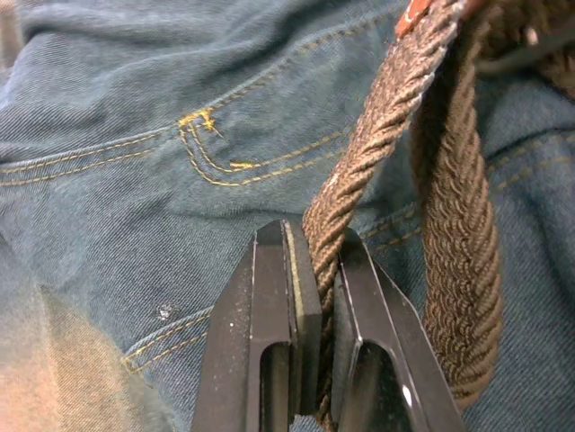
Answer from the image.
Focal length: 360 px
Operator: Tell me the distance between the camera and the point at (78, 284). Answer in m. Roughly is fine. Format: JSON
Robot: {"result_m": 0.16}
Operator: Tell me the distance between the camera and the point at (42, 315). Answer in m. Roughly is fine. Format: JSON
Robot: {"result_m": 0.19}
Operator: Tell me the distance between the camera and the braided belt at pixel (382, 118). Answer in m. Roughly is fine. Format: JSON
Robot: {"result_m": 0.07}
